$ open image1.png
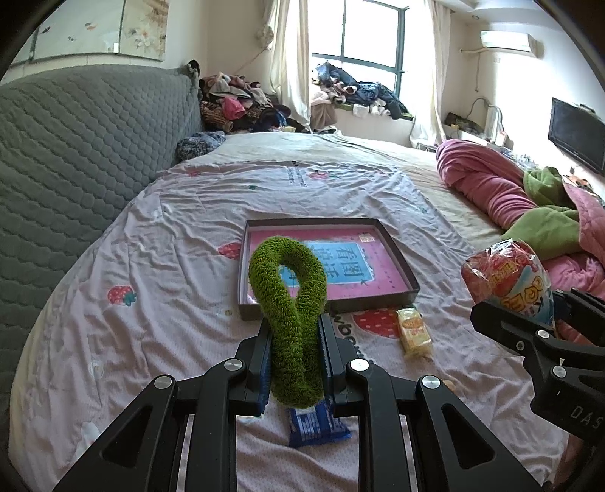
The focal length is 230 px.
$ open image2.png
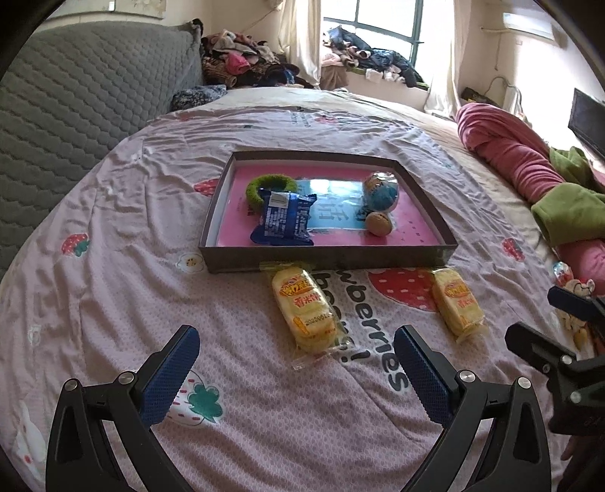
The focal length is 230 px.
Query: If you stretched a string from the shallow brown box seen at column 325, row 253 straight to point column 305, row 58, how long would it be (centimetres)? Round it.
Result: About 240 cm
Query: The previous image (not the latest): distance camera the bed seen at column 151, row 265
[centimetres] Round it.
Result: About 41 cm
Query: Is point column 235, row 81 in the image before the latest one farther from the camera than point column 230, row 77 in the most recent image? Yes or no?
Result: Yes
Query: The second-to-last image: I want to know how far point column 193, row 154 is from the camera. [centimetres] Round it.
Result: About 104 cm
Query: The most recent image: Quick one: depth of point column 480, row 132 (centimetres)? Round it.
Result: About 57 cm
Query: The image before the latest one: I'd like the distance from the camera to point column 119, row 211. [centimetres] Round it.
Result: About 61 cm
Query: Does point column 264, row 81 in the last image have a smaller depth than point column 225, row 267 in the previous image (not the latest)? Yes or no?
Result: No
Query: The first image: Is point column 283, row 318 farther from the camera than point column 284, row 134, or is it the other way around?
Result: Point column 284, row 134
